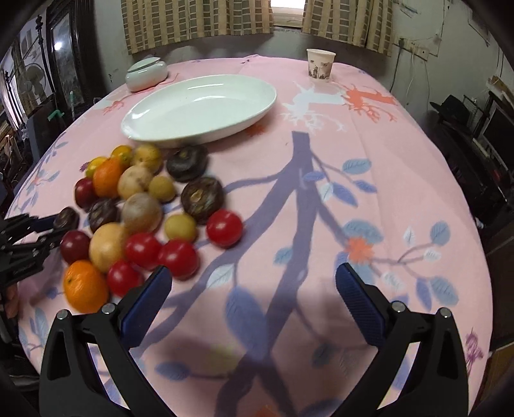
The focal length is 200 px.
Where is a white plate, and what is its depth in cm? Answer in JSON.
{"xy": [211, 107], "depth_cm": 29.8}
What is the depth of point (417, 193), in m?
0.177
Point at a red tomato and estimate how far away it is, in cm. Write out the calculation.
Position in the image: (224, 229)
Opposite edges: (208, 220), (241, 236)
Size in the image = sqrt((241 - 208)^2 + (236 - 220)^2) = 37 px
Actual size: about 2.9 cm
Distance from the camera = focal length * actual size / size in the image = 200 * 2.9 / 37 = 15.7 cm
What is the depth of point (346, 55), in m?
0.752
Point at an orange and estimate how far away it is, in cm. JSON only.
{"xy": [106, 177], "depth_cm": 17.0}
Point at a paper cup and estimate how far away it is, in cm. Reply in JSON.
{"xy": [320, 60], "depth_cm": 34.6}
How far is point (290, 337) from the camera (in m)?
0.113
